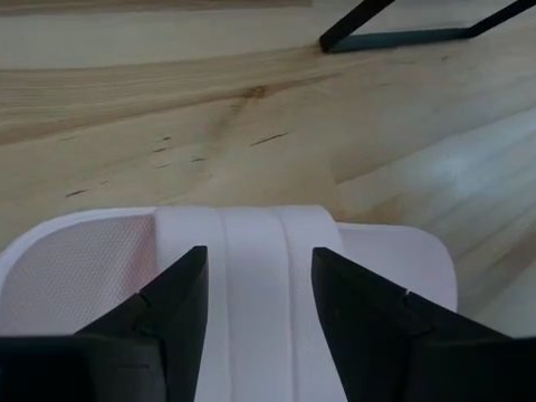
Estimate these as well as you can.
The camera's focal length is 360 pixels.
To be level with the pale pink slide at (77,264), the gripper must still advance 2.1 cm.
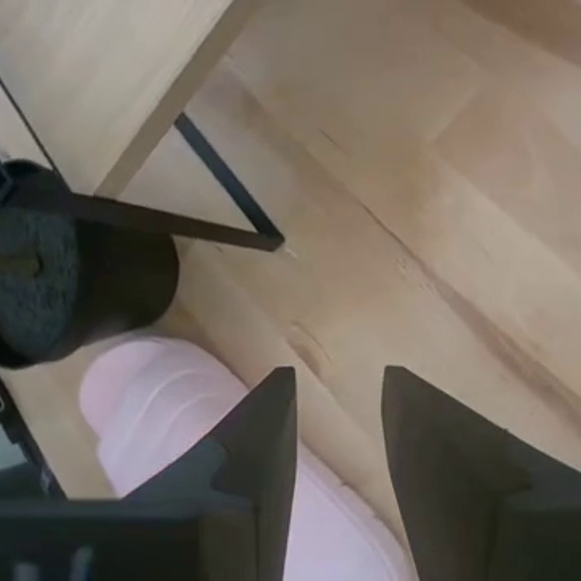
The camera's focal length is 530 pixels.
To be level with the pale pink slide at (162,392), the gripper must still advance 17.6 cm.
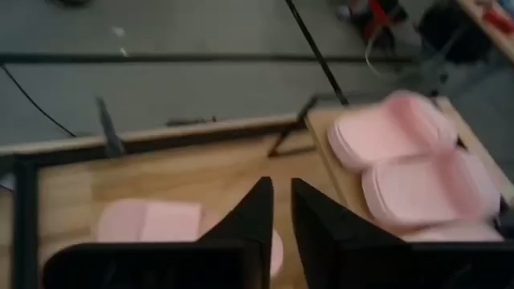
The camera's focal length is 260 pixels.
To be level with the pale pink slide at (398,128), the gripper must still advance 27.7 cm.
